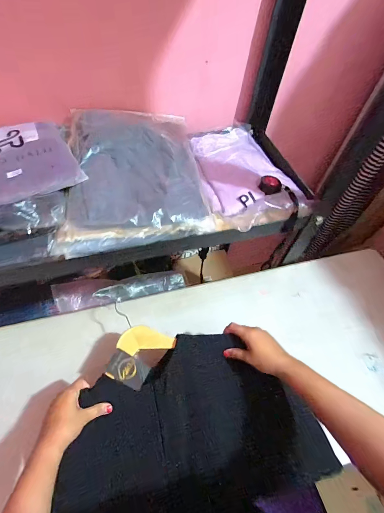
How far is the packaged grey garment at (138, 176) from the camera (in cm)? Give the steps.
Edges: (67, 213), (210, 213)
Real size: about 33.5 cm
Size in the image = 210 - 67 = 143 px
Focal length: about 270 px
Depth = focal length * real size / size in the image = 270 * 33.5 / 143 = 63.3 cm
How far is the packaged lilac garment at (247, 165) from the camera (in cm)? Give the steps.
Edges: (239, 125), (269, 223)
Real size: about 27.0 cm
Size in the image = sqrt((269 - 239)^2 + (223 - 125)^2) = 102 px
Depth = focal length * real size / size in the image = 270 * 27.0 / 102 = 71.5 cm
